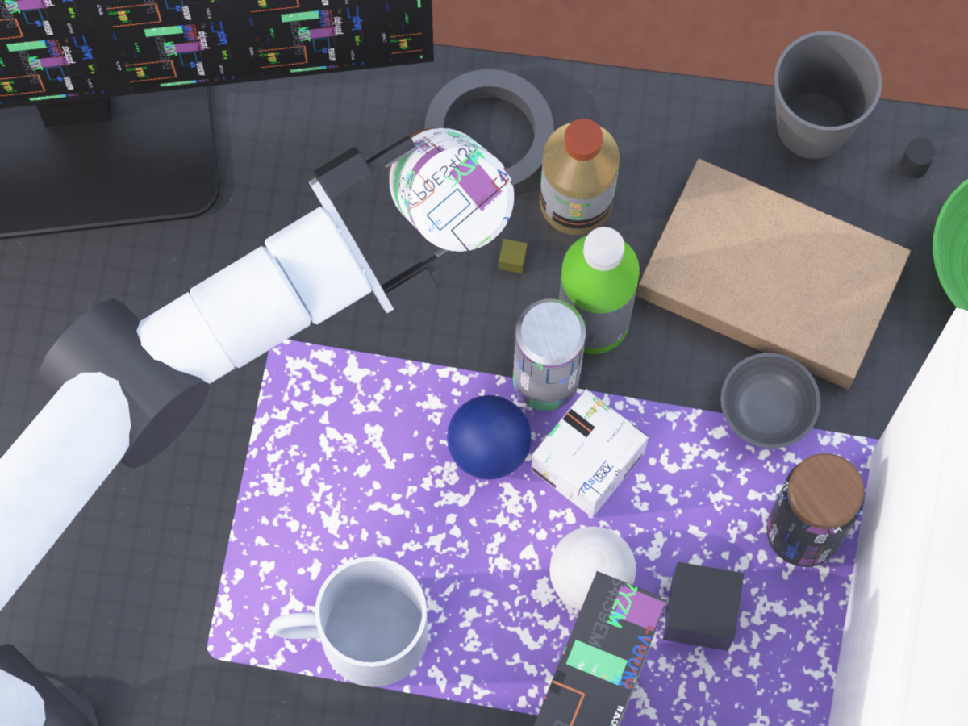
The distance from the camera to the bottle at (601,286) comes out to 1.93 m.
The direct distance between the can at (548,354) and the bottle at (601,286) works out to 0.07 m.
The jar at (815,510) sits 1.89 m from the camera.
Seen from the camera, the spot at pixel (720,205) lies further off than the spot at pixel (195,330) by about 0.35 m.
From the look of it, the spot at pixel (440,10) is 3.14 m from the camera.
